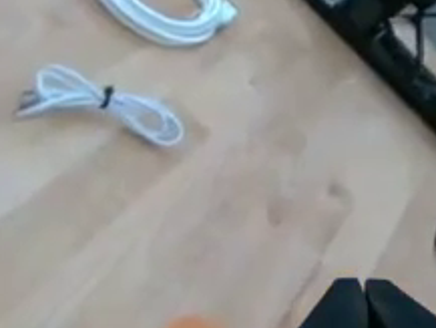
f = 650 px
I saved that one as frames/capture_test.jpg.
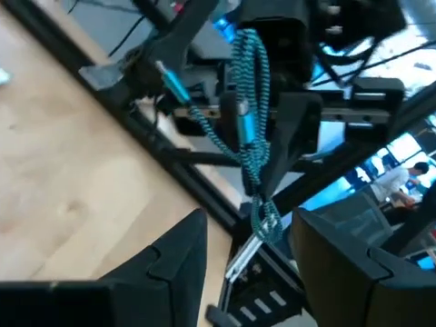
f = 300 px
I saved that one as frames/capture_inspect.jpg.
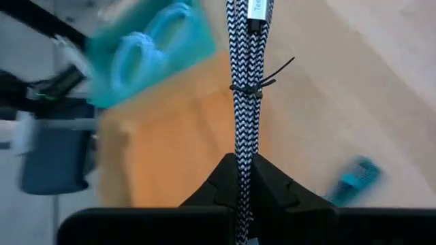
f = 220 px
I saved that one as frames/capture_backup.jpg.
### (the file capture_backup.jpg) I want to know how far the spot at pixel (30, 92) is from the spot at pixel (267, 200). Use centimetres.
about 69.6 cm

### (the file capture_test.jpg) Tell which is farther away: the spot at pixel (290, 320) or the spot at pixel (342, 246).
the spot at pixel (342, 246)

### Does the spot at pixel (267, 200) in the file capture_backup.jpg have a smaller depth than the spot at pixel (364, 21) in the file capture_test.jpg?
yes

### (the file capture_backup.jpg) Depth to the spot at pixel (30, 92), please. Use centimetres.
about 55.1 cm

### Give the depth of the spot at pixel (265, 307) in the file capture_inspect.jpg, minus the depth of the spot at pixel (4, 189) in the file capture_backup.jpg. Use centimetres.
-132.7 cm

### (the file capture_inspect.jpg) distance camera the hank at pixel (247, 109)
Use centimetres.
about 15.7 cm

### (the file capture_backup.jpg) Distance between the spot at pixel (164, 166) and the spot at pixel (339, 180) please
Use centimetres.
about 25.4 cm

